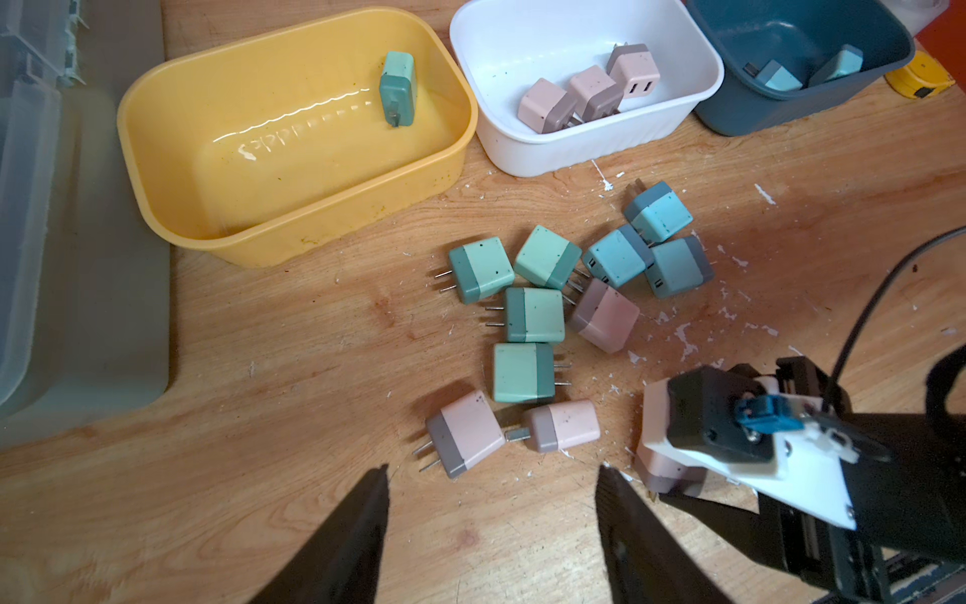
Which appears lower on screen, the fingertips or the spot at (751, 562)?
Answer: The spot at (751, 562)
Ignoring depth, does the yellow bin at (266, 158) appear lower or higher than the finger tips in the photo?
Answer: Higher
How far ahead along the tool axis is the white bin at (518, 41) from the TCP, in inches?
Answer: 14.8 in
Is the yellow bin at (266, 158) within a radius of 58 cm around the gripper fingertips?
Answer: Yes
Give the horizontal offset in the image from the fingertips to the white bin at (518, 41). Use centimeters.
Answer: 3.2 cm to the right
